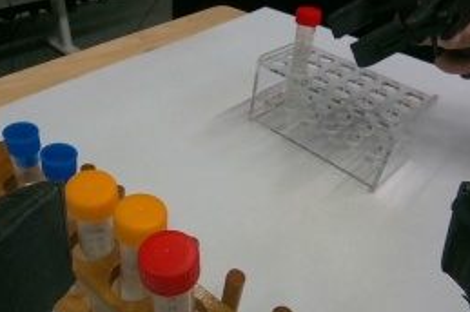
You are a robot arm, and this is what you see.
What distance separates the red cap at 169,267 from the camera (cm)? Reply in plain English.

The camera is 13.1 cm from the red cap at 169,267.

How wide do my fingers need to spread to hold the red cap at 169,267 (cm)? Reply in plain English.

Probably around 2.0 cm.

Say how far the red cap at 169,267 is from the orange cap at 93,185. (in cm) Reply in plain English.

Somewhere around 5.5 cm.

